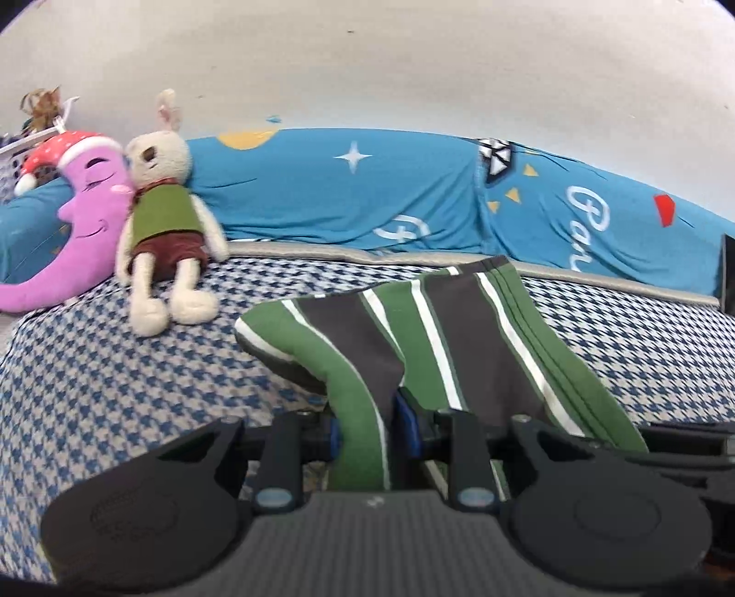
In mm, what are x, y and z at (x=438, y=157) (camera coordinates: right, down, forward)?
(91, -222, 444)

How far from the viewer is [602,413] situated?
122 mm

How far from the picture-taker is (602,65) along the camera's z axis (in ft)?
1.25

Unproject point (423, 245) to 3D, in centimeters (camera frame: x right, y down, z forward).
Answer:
(7.0, -9.7, 48.2)

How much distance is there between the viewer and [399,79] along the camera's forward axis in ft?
1.54

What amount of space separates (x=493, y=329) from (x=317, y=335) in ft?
0.33

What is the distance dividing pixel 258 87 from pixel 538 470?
2.193 feet

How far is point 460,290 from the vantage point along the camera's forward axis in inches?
7.58

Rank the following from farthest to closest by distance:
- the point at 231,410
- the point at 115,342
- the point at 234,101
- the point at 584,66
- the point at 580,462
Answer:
the point at 234,101, the point at 584,66, the point at 115,342, the point at 231,410, the point at 580,462

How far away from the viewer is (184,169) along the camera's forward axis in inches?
17.25

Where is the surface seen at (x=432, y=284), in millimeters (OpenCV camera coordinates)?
(33, -16, 192)

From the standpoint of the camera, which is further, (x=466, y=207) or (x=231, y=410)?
(x=466, y=207)

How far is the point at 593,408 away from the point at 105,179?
2.145 feet

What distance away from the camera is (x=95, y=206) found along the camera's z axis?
37.4 centimetres

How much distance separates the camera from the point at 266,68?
18.60 inches

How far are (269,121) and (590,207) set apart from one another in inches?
22.38

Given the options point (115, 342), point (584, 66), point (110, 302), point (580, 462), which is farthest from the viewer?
point (584, 66)

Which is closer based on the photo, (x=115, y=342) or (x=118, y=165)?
(x=115, y=342)

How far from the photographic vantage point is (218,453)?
2.97 inches

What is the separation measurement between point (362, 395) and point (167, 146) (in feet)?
1.64

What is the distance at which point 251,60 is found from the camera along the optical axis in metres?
0.46

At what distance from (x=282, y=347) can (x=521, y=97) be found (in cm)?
57.1

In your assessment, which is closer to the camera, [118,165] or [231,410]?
[231,410]
